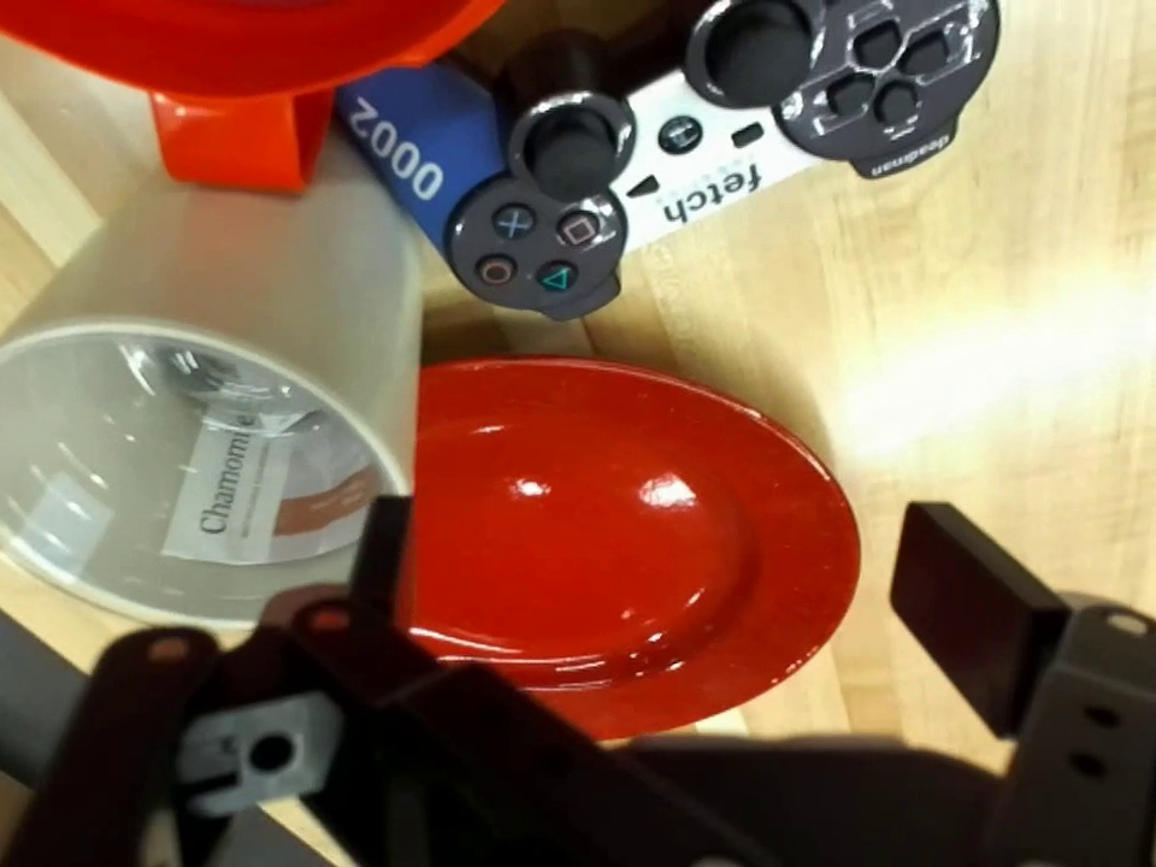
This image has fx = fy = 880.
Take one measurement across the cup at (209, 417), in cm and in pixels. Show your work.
Real size ≈ 12.7 cm
Opposite edges: (56, 584), (399, 212)
Apparent size = sqrt((399 - 56)^2 + (584 - 212)^2) = 506 px
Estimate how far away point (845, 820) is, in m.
0.084
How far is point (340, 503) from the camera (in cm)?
23.7
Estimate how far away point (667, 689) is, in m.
0.429
